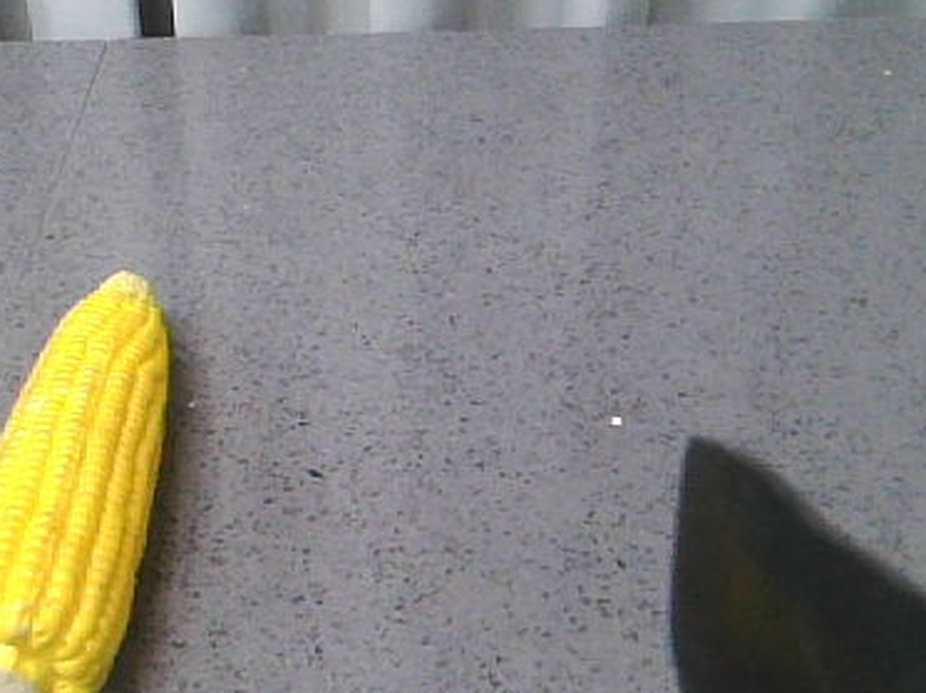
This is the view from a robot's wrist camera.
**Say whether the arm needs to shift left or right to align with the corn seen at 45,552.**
left

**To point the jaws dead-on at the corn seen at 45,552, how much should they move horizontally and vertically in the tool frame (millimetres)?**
left by 70 mm, down by 118 mm

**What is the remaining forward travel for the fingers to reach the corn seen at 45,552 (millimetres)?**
175 mm

